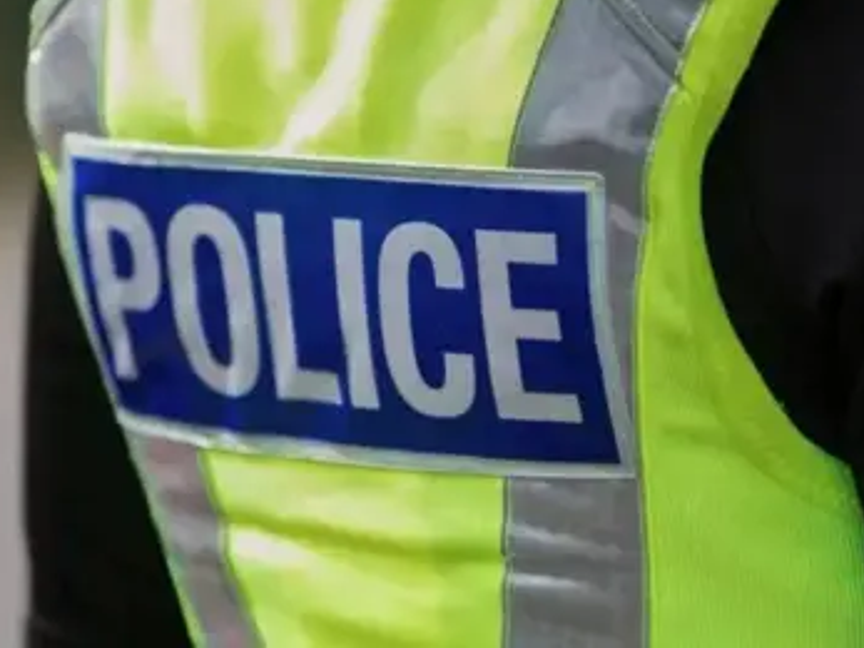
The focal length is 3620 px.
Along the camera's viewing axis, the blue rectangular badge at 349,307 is one hundred seventy centimetres out.
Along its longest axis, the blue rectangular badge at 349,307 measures twenty-six centimetres.
